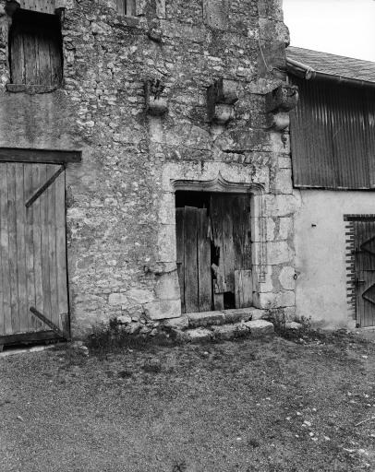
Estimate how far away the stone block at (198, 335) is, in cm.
550.8
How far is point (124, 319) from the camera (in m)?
5.363
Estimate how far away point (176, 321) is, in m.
5.656
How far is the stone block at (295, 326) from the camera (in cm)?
615.8
